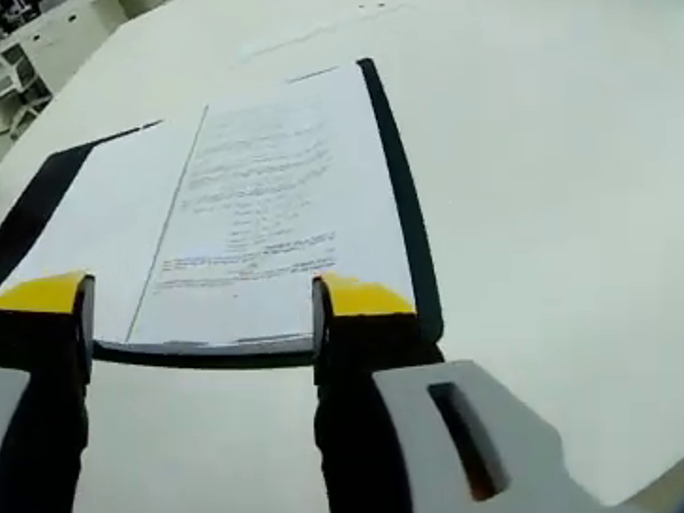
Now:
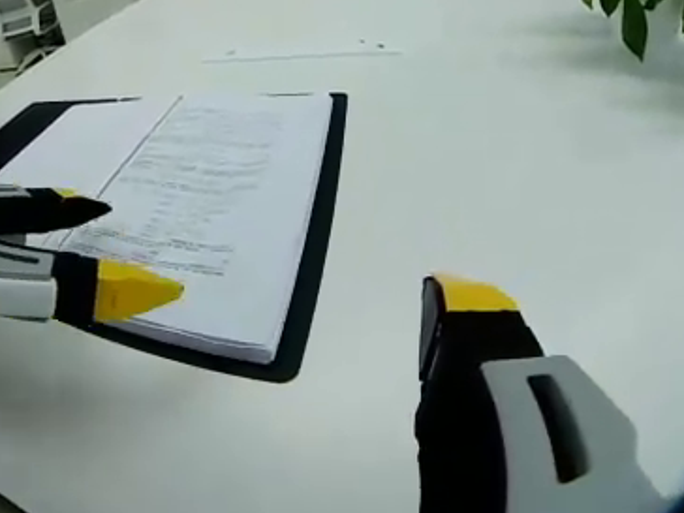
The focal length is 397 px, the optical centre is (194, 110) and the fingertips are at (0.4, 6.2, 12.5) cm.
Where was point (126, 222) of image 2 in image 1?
[208, 244]
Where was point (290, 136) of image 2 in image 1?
[336, 111]
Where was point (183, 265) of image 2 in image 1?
[288, 268]
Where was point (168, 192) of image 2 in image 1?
[239, 202]
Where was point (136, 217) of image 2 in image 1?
[216, 236]
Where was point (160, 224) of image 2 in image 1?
[246, 235]
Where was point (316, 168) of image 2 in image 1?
[376, 133]
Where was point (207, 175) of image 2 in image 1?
[272, 173]
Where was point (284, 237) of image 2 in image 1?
[379, 205]
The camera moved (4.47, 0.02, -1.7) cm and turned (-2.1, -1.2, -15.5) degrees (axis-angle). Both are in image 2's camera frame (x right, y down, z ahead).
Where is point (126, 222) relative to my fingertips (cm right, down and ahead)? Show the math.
Same point in image 1: (208, 244)
Lens distortion: small
Without the rotation = (208, 244) rotated by (2.1, 1.2, 15.5) degrees = (182, 228)
Disparity in x = 182 - 126 = 56 px
Pixels from centre = 182 - 194 = -12 px
Depth = (focal length * move right - pixels from centre * move ahead) / disparity = (397 * 4.47 - (-12) * (-1.7)) / 56 = (1774.59 - 20.4) / 56 = 1754.19 / 56 = 31.3 cm
Right of the camera: about -5.5 cm
Down from the camera: about 9.2 cm
Offset = (right, down, depth) - fingertips = (-5.5, 9.2, 31.3) - (0.4, 6.2, 12.5) = (-5.9, 3.0, 18.8) cm
Is that point where the fingertips would close? no
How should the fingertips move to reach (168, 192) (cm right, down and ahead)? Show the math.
Same point in image 1: (239, 202)
Lens distortion: small
Without the rotation = (239, 202) rotated by (2.1, 1.2, 15.5) degrees = (223, 197)
Disparity in x = 223 - 168 = 55 px
Pixels from centre = 223 - 194 = 29 px
Depth = (focal length * move right - pixels from centre * move ahead) / disparity = (397 * 4.47 - 29 * (-1.7)) / 55 = (1774.59 - (-49.3)) / 55 = 1823.89 / 55 = 33.2 cm
Right of the camera: about -2.2 cm
Down from the camera: about 7.0 cm
Offset = (right, down, depth) - fingertips = (-2.2, 7.0, 33.2) - (0.4, 6.2, 12.5) = (-2.6, 0.8, 20.7) cm
Is that point where the fingertips would close? no
